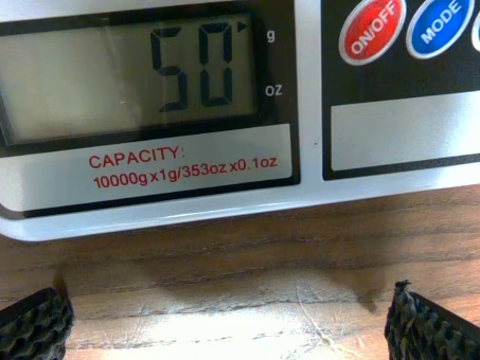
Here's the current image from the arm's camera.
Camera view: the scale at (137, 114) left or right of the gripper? left
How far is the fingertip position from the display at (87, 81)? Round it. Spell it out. seven centimetres
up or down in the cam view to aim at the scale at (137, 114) up
